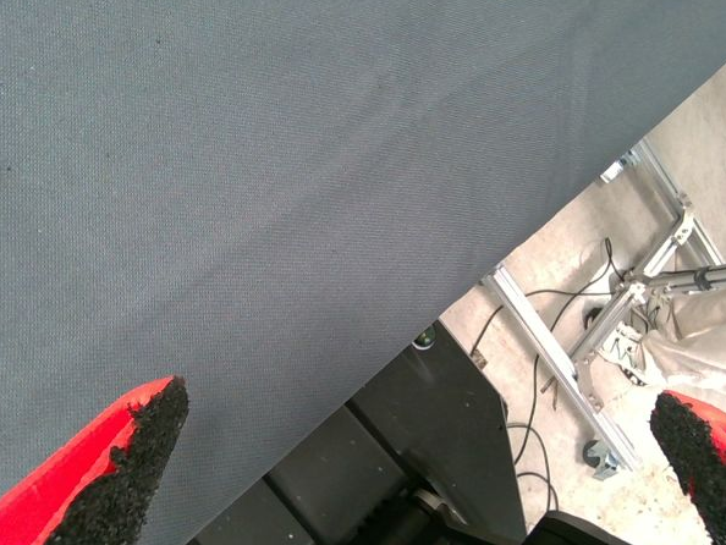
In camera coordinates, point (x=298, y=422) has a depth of 15.1cm.
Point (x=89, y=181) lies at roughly 13.9cm from the camera.
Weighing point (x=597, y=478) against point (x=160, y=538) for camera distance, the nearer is point (x=160, y=538).
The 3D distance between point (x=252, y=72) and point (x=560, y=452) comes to 121.9cm.
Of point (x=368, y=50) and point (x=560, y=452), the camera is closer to point (x=368, y=50).
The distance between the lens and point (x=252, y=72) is 16.2cm.
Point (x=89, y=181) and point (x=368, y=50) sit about 10.7cm from each other.
